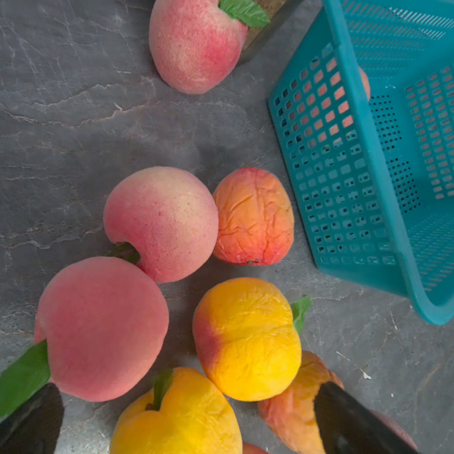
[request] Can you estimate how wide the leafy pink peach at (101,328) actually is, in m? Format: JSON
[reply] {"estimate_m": 0.065}
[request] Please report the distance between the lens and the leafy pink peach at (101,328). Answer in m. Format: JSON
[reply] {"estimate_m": 0.124}
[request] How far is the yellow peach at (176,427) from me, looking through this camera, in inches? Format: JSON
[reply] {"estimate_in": 5.6}
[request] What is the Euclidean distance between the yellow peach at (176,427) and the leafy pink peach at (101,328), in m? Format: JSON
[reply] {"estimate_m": 0.067}
